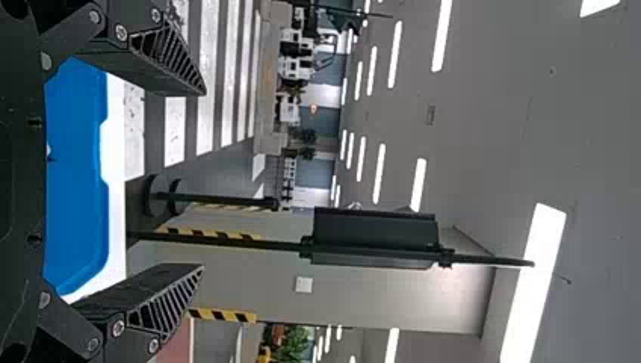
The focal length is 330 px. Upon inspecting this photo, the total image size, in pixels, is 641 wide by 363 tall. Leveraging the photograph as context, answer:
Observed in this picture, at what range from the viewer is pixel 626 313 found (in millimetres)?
1551

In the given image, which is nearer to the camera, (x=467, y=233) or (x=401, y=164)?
(x=467, y=233)

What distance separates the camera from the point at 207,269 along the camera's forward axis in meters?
2.571

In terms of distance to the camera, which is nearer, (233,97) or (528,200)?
(528,200)

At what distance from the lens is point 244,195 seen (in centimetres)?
615.8

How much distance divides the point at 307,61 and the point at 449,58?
6895mm

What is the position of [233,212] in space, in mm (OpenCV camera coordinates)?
(-828, 306, 3103)

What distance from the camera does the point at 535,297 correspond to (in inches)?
83.98

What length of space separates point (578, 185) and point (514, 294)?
3.109 feet

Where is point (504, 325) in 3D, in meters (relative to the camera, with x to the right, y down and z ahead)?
(1.392, 1.109, 2.465)

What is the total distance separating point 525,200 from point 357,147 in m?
7.196

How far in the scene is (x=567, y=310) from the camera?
1.880m

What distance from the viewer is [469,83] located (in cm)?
343.9

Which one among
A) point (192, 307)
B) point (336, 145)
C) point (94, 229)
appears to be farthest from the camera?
point (336, 145)

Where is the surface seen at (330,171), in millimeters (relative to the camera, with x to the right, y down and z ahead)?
(358, -329, 12572)

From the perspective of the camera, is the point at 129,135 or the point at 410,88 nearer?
the point at 129,135

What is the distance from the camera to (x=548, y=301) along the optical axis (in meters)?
2.042

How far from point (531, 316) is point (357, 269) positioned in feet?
3.988

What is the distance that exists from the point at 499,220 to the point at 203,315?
2540 mm

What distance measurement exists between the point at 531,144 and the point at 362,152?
6.206 metres

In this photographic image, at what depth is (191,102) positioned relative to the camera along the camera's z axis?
3020 mm

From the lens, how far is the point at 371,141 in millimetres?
7817

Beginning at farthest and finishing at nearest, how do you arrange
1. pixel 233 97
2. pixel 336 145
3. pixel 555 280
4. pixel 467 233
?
pixel 336 145
pixel 233 97
pixel 467 233
pixel 555 280
